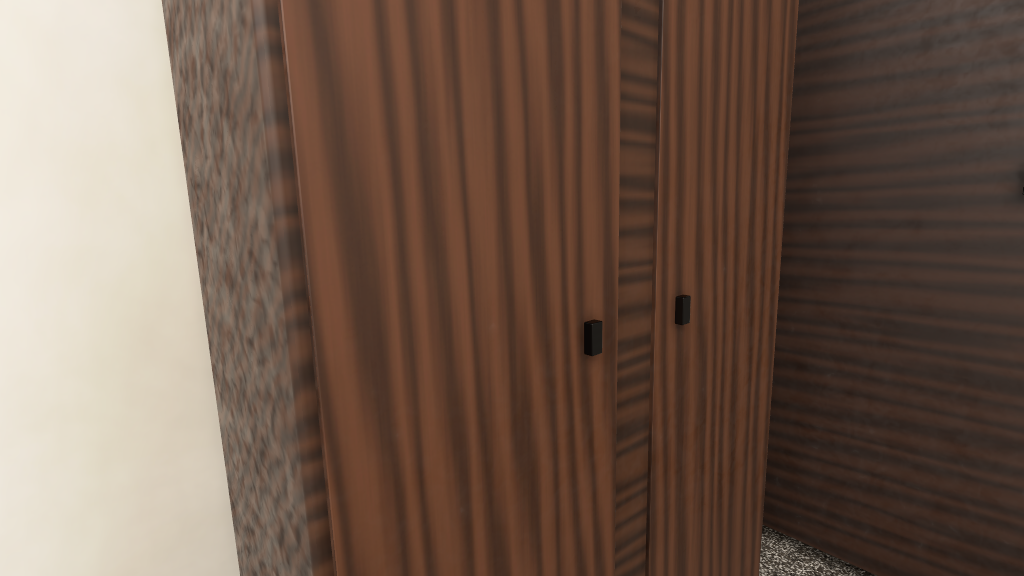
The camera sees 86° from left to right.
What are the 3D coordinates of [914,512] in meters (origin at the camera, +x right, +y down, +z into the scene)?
(1.014, 0.566, 1.396)

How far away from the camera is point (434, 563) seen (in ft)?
2.246

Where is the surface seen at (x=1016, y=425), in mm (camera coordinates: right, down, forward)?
(1113, 303, 1222)

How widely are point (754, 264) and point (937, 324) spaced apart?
0.535 meters

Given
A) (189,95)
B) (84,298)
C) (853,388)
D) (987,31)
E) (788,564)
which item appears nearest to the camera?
(189,95)

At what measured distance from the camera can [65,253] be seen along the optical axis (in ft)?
2.599

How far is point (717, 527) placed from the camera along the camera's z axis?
47.19 inches

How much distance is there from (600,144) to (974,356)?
1099 mm

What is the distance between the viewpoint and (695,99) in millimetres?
932

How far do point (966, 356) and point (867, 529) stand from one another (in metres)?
0.543

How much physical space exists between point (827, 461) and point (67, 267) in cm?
176.2

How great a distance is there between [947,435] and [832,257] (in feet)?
1.616

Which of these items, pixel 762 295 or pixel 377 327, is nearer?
pixel 377 327

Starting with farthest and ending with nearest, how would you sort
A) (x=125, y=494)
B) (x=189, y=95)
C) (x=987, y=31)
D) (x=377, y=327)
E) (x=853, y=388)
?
(x=853, y=388) > (x=987, y=31) > (x=125, y=494) > (x=189, y=95) > (x=377, y=327)

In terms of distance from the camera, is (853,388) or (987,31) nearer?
(987,31)

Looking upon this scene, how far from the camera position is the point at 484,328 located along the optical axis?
689mm

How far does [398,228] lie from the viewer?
592 mm

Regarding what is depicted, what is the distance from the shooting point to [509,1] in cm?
65.0

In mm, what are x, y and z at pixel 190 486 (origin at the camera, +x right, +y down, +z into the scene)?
(-546, 337, 942)

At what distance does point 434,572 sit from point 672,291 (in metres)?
0.579

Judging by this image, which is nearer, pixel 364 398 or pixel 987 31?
pixel 364 398

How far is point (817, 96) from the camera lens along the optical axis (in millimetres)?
1423

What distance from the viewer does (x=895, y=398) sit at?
4.563 feet
